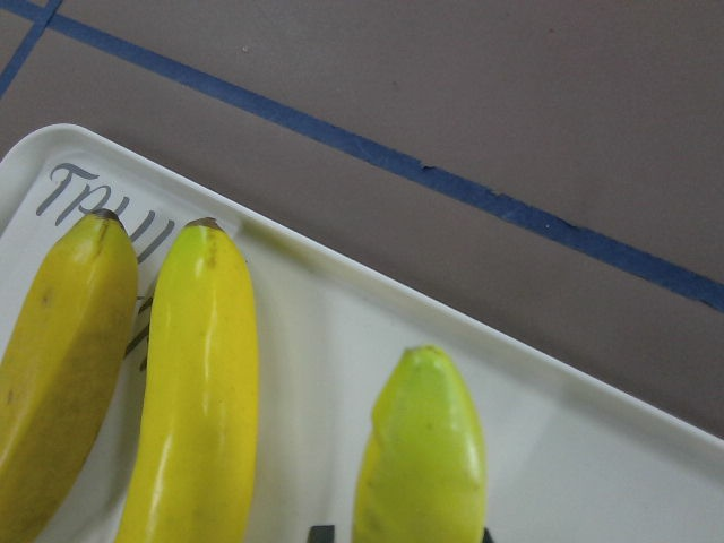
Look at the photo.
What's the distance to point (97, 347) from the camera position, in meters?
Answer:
Approx. 0.21 m.
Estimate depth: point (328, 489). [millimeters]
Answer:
Approx. 201 mm.
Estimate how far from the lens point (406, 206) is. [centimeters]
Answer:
Approx. 22 cm.
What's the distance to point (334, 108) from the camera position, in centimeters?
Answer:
Approx. 24 cm.
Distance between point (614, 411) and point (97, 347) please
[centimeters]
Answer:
Approx. 20 cm.
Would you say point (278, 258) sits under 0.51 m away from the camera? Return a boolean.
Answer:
True
